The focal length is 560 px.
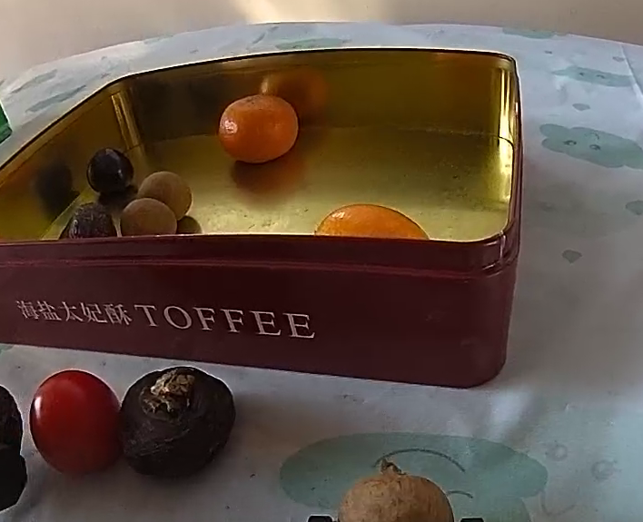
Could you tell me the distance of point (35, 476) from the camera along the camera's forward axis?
157 mm

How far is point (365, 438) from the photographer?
15.1cm

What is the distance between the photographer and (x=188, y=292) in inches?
6.49

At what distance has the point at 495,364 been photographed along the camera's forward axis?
15.7 centimetres

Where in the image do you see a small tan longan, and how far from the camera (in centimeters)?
(398, 521), 10.1 centimeters

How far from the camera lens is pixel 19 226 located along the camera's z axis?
26.3 cm

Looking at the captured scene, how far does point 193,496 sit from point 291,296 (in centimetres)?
6.2

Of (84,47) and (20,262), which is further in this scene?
(84,47)

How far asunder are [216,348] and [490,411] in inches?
3.48

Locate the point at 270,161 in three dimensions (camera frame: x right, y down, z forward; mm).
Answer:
(-28, -54, 297)

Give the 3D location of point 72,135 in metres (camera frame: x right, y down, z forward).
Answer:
(-0.142, -0.078, 0.295)

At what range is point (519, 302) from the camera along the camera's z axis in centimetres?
18.5

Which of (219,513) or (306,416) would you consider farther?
(306,416)

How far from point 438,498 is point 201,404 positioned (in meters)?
0.073

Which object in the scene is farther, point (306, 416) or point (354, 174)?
point (354, 174)

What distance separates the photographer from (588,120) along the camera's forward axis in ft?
0.996

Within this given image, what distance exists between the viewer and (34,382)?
193 mm

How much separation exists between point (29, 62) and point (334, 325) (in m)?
0.996
